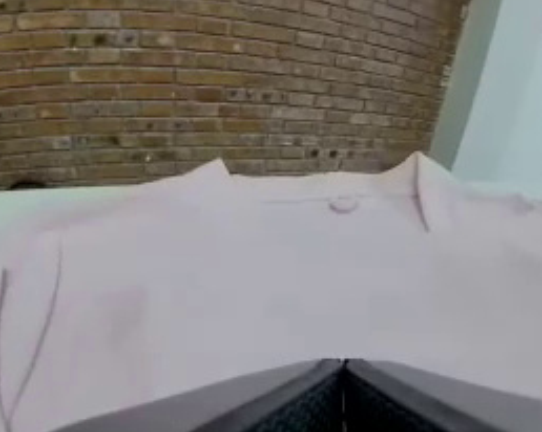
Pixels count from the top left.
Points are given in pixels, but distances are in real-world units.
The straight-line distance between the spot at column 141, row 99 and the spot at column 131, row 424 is 118.3 cm.
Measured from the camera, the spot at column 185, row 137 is 118.9 cm away.
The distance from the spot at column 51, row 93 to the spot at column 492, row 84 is 182.1 cm.
